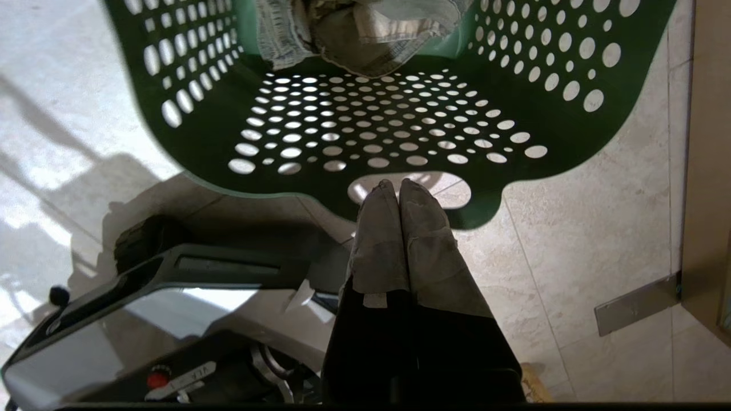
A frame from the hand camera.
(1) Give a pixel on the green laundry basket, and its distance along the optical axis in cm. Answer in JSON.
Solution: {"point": [189, 85], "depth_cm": 34.0}
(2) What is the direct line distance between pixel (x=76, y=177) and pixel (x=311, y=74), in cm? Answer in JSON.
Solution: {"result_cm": 39.4}
